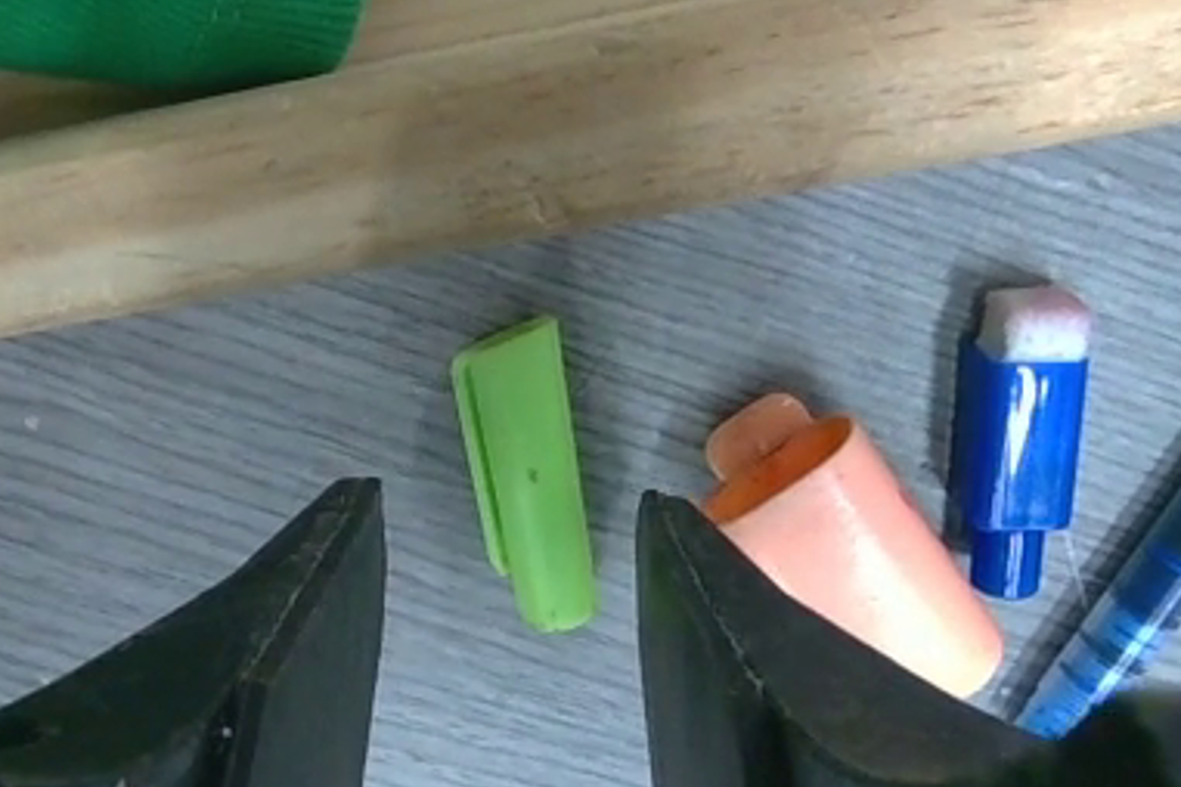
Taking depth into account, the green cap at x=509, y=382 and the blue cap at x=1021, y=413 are 63 millimeters apart.
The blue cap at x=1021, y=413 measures 14 millimeters across.
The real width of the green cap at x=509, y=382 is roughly 14 millimeters.
